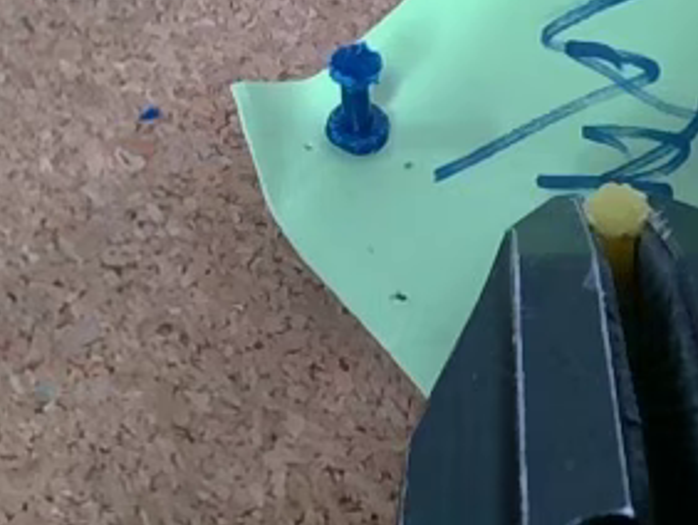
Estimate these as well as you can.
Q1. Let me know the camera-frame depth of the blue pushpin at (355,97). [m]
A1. 0.110 m.

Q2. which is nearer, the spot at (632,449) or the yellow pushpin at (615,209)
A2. The spot at (632,449).

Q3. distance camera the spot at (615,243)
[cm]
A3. 9.0 cm.

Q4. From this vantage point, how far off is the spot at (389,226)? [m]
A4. 0.110 m.

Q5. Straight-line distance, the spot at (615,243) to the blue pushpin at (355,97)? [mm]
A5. 36 mm.

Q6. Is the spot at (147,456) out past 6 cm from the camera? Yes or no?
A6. Yes.

